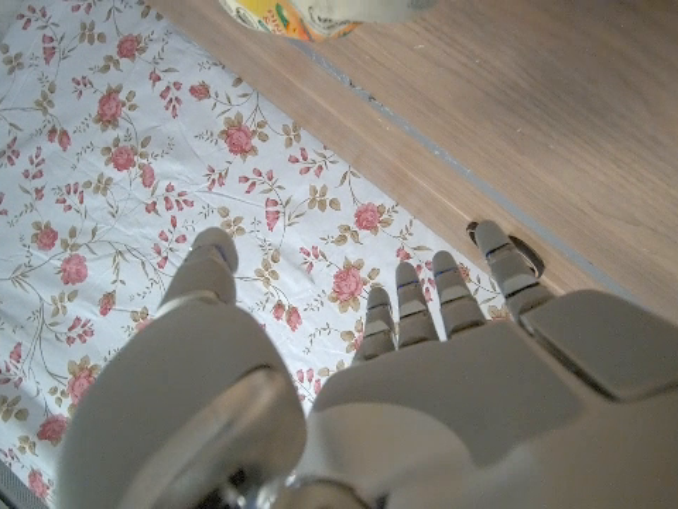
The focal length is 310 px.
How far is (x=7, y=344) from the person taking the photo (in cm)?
62.9

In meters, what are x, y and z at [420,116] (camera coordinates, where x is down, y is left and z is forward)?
(-0.111, -0.072, 0.278)

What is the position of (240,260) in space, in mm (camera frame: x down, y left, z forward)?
(12, 186, 598)

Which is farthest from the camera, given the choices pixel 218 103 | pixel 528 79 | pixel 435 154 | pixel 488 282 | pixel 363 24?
pixel 218 103

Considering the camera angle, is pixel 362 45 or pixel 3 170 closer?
pixel 362 45

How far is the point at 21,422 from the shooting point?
61.5cm

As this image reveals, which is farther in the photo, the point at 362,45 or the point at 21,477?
the point at 21,477

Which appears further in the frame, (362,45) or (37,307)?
(37,307)

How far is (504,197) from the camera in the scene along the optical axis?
0.959ft

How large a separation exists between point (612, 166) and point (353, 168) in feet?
1.432

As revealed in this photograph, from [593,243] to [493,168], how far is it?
98 mm

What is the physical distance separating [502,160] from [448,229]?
25.0 centimetres

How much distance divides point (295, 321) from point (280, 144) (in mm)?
309

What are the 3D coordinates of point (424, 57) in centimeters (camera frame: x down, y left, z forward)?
(-12.2, -5.8, 21.4)

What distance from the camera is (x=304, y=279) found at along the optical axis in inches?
22.89

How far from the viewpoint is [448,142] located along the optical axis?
28.2 centimetres

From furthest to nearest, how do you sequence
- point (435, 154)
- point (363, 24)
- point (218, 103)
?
point (218, 103)
point (435, 154)
point (363, 24)

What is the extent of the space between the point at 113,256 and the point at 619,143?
0.757 meters

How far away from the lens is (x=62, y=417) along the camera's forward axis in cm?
61.2

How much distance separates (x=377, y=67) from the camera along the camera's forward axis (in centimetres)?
26.2

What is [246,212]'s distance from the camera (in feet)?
1.984

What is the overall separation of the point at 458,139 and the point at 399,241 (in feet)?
1.009

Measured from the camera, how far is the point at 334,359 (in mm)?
563
